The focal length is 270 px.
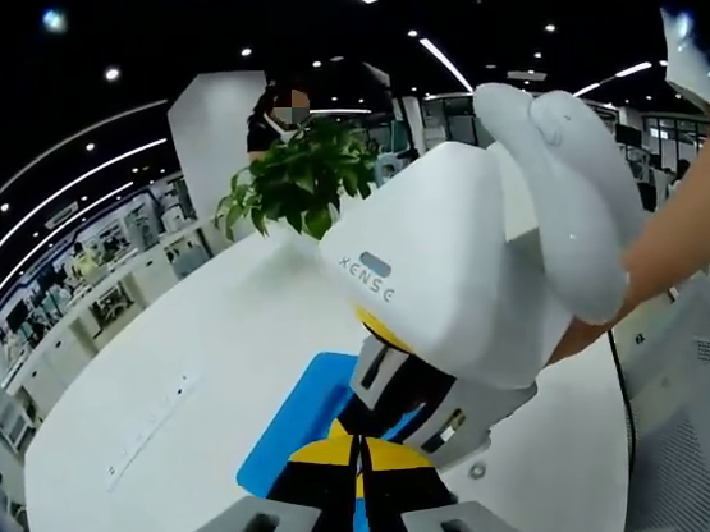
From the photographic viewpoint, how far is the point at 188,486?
186 mm

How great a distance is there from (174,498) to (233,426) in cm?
13.1

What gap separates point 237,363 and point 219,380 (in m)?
0.04

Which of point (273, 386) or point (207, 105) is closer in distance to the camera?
point (273, 386)

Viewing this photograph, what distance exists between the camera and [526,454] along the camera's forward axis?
6.35 inches

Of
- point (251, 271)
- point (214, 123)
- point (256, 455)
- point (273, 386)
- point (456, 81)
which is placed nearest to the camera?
point (256, 455)

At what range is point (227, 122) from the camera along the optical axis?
2.41 m

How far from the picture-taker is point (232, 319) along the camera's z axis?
504mm

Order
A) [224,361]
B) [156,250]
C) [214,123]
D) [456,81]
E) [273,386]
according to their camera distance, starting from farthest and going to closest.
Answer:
[456,81]
[214,123]
[156,250]
[224,361]
[273,386]

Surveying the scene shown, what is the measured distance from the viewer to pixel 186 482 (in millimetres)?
190

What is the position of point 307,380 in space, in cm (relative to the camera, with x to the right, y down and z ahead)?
(-4.9, 11.6, 25.5)

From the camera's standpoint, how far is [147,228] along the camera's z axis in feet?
7.50

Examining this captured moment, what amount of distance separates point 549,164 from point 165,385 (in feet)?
1.76

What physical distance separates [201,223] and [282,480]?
3055 millimetres

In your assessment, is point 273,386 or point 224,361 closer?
point 273,386

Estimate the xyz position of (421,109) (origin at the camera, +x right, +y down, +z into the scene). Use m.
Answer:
(1.287, -3.209, 4.681)

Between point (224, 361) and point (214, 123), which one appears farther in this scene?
point (214, 123)

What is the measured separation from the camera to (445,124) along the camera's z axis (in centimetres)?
470.3

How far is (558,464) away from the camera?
0.14m

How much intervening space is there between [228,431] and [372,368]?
10.04 inches

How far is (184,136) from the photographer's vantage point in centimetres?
242.4

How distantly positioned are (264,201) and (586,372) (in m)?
0.62

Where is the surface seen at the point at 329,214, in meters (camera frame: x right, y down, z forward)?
(-0.053, -0.109, 0.556)
